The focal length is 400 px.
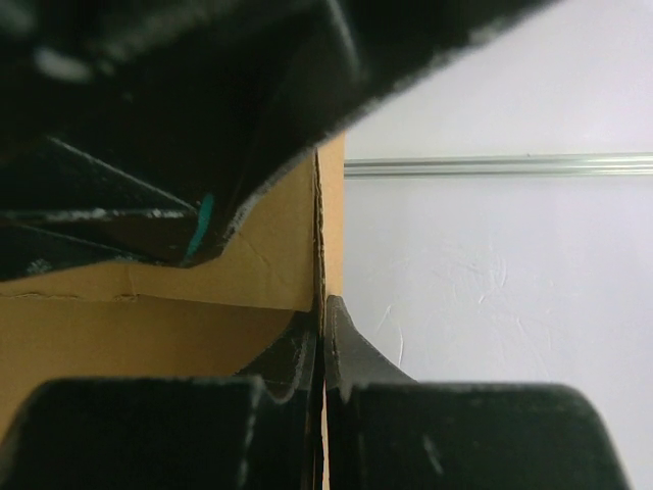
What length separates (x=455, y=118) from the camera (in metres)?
0.686

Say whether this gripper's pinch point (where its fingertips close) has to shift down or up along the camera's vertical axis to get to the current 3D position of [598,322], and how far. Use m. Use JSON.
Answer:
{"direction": "down", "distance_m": 0.093}

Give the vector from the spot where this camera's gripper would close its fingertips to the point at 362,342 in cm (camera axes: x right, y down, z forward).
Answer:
(1.1, 0.3, -5.3)

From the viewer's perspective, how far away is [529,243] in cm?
67.4

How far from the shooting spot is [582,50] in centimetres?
54.8

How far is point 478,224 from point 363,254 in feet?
0.693

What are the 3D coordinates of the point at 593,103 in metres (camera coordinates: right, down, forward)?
(0.420, -0.222, 0.616)

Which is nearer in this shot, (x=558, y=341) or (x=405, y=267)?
(x=558, y=341)

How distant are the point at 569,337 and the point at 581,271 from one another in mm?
116

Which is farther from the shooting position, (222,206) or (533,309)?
(533,309)

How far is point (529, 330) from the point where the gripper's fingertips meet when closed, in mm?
562

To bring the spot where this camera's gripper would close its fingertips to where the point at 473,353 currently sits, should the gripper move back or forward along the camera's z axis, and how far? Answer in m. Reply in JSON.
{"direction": "forward", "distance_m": 0.453}

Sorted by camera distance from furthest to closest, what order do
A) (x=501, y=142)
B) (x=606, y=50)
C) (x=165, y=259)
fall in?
(x=501, y=142), (x=606, y=50), (x=165, y=259)

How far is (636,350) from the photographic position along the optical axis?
1.835 ft

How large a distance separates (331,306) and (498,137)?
0.689 meters

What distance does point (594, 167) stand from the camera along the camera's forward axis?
0.704m

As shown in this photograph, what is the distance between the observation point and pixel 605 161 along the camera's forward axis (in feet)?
2.289

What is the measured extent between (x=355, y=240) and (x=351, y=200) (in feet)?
0.306

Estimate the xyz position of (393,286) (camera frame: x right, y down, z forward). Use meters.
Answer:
(0.117, 0.069, 0.683)

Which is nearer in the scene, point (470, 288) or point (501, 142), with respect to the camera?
point (470, 288)

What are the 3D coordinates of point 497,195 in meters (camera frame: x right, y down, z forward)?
(0.318, -0.093, 0.732)

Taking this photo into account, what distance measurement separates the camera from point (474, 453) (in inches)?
1.17

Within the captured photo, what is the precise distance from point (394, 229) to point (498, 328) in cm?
24.6

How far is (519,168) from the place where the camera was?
73.5cm

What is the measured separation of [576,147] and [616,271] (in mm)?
227

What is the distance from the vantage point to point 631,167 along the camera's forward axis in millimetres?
688

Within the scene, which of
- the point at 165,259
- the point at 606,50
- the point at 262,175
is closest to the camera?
the point at 262,175
